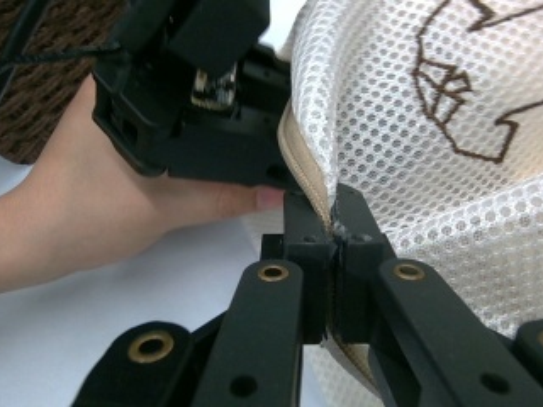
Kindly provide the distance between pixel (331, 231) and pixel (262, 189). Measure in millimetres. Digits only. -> 82
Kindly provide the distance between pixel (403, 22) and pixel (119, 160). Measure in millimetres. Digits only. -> 129
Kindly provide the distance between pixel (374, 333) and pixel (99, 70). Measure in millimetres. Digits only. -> 119
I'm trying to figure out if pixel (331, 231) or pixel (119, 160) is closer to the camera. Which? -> pixel (331, 231)
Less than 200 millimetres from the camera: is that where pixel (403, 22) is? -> yes
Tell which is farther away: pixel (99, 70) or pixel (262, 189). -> pixel (262, 189)
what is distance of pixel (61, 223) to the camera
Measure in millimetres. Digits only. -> 167
